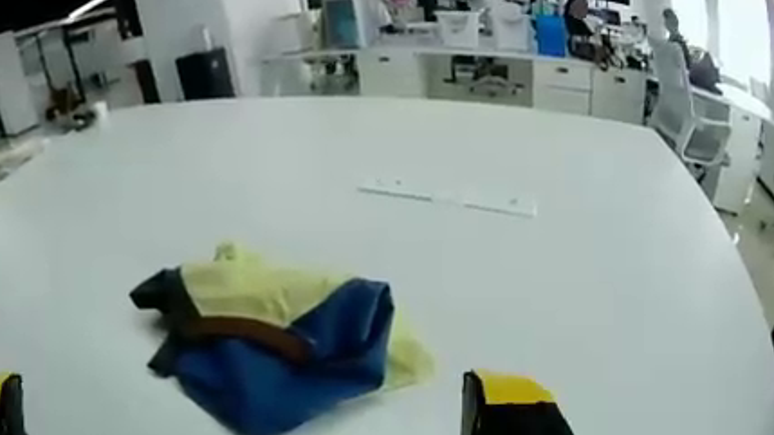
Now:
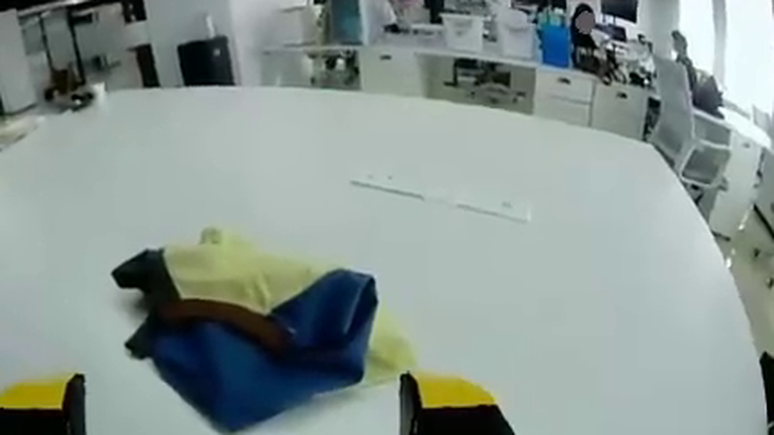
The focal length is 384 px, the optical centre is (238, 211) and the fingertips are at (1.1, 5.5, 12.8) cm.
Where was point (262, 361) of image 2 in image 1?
[285, 374]
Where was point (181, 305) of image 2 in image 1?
[201, 323]
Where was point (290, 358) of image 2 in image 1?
[312, 368]
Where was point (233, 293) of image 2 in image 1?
[252, 308]
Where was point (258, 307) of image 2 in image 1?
[278, 321]
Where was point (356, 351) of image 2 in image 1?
[375, 357]
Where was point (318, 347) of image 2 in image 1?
[338, 356]
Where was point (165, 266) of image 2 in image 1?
[183, 284]
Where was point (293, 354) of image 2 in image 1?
[314, 364]
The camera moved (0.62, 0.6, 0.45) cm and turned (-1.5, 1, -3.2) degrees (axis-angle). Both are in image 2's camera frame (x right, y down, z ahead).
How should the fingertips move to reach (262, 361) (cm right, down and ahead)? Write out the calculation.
In image 1: (285, 374)
Lens distortion: small
Without the rotation = (285, 374) rotated by (1.5, -1, 3.2) degrees = (269, 364)
Disparity in x = 269 - 262 = 7 px, too small to triangulate
Depth by eye ≈ 30.0 cm
Right of the camera ≈ 2.0 cm
Down from the camera ≈ 12.5 cm
Offset = (right, down, depth) - fingertips = (2.0, 12.5, 30.0) - (1.1, 5.5, 12.8) = (0.9, 7.0, 17.2) cm
Between the fingers? no
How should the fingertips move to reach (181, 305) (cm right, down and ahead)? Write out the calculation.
In image 1: (201, 323)
Lens distortion: small
Without the rotation = (201, 323) rotated by (1.5, -1, 3.2) degrees = (189, 310)
Disparity in x = 189 - 181 = 8 px, too small to triangulate
Depth by eye ≈ 34.8 cm
Right of the camera ≈ -5.4 cm
Down from the camera ≈ 8.8 cm
Offset = (right, down, depth) - fingertips = (-5.4, 8.8, 34.8) - (1.1, 5.5, 12.8) = (-6.5, 3.3, 22.0) cm
Between the fingers? no
